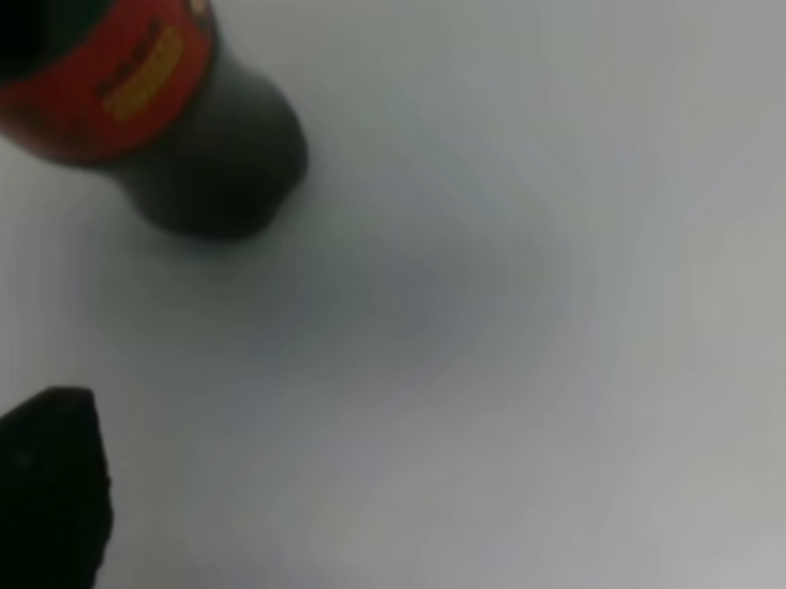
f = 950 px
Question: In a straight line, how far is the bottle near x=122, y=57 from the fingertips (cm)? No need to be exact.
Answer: 12 centimeters.

